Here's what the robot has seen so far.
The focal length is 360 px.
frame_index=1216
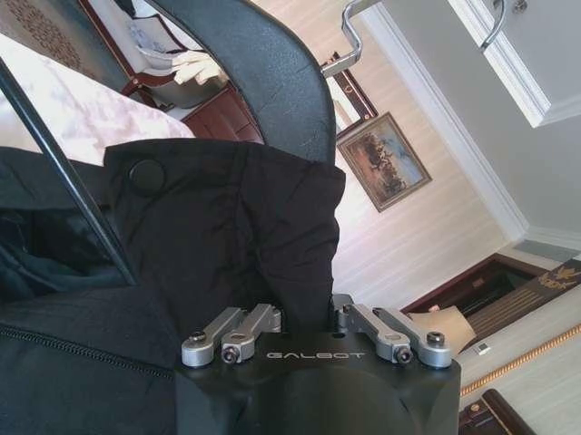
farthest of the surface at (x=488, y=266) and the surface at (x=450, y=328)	The surface at (x=488, y=266)
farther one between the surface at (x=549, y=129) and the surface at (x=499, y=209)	The surface at (x=499, y=209)
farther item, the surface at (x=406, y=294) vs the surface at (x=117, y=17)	The surface at (x=406, y=294)
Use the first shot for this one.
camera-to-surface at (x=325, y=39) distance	11.7 ft
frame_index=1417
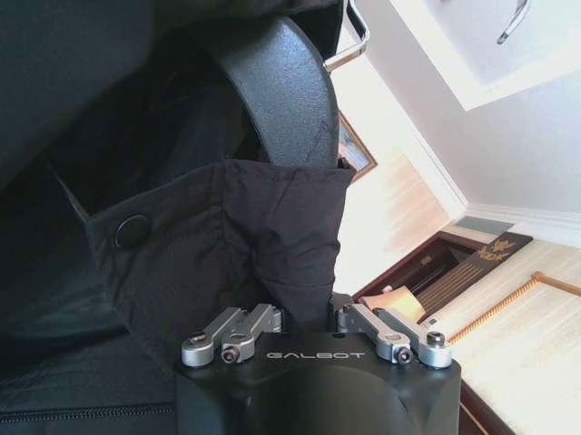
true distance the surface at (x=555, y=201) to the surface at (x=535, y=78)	3.2 ft
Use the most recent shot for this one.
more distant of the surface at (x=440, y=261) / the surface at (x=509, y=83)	The surface at (x=440, y=261)
